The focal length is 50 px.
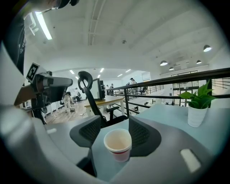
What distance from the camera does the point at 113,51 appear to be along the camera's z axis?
9.327 feet

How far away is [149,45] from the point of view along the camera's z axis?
2719 millimetres

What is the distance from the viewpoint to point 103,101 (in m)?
1.03

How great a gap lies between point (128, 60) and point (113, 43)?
4.552 feet

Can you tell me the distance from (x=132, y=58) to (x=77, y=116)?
4759mm

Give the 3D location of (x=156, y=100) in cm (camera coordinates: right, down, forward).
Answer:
(544.6, 138.0, 609.8)

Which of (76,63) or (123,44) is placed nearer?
(76,63)

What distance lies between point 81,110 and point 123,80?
4605 millimetres

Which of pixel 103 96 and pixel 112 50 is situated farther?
pixel 112 50

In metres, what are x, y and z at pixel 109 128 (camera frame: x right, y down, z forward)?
(-0.031, 0.226, 0.280)

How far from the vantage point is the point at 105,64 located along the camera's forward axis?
2.77 meters

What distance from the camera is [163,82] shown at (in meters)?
0.53

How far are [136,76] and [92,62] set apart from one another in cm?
433.5

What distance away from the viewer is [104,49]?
2.60 m

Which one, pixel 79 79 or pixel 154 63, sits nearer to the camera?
pixel 79 79

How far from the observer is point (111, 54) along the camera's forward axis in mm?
2813

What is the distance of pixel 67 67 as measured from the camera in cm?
194.3
